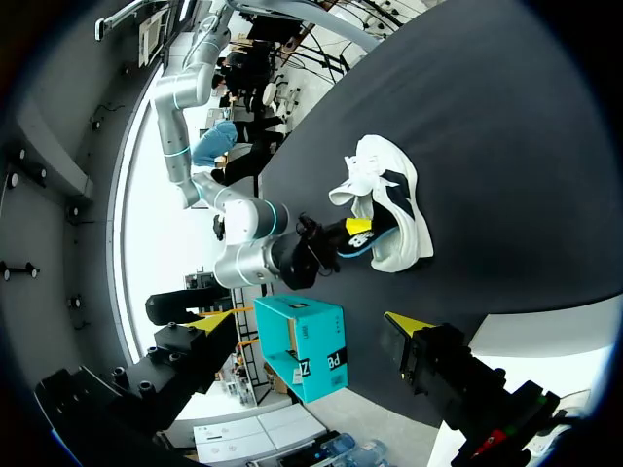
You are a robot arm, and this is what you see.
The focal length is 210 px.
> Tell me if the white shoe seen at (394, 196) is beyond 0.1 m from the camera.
yes
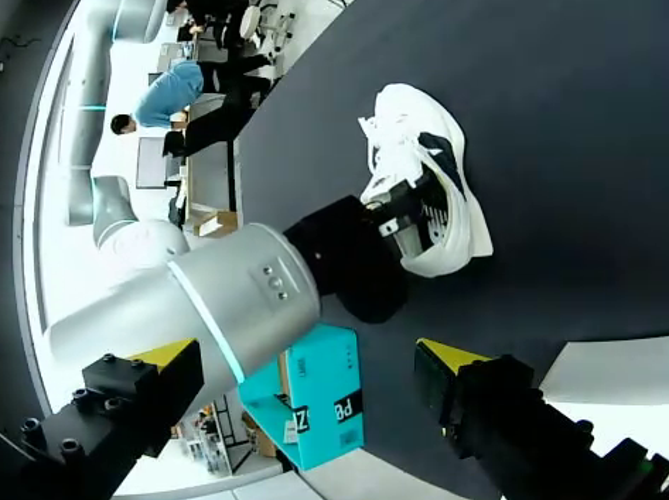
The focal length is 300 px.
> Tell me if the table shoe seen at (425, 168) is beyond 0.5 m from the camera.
no
